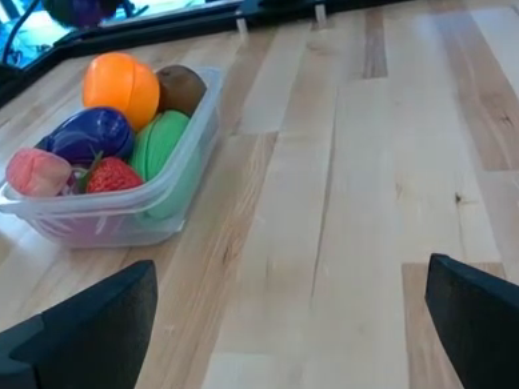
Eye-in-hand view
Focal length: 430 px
Which way is the orange at (120,81) from the hand, and how far along each of the hand's axes?
left 94mm, up 33mm, forward 193mm

